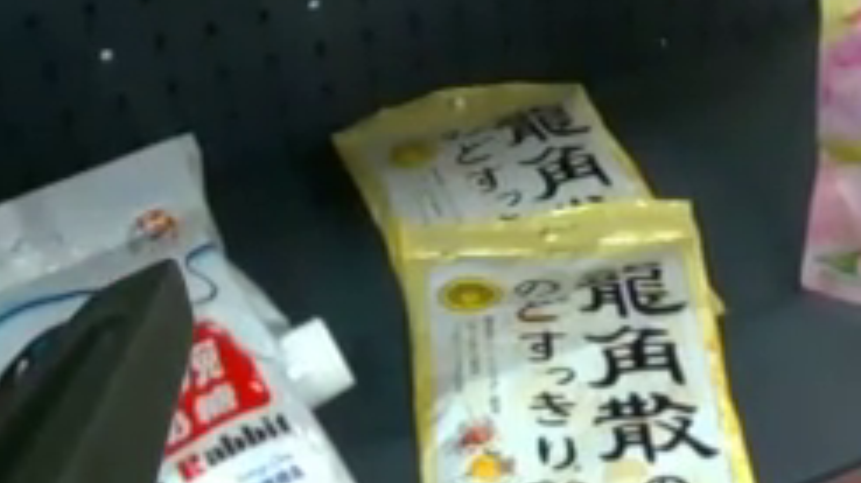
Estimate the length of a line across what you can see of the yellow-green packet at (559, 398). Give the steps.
Real span ≈ 12.0 cm
Edge pixels: (419, 417), (721, 377)
Apparent span = √((721 - 419)² + (417 - 377)²) = 305 px
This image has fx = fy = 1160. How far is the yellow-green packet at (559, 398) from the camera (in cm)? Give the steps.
Distance = focal length × real span / apparent span = 1160 × 12.0 / 305 = 45.6 cm
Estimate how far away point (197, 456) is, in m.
0.417
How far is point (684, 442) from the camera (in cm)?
43.6
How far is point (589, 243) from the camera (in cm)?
51.9
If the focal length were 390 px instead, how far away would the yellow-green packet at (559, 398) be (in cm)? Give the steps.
Distance = focal length × real span / apparent span = 390 × 12.0 / 305 = 15.3 cm
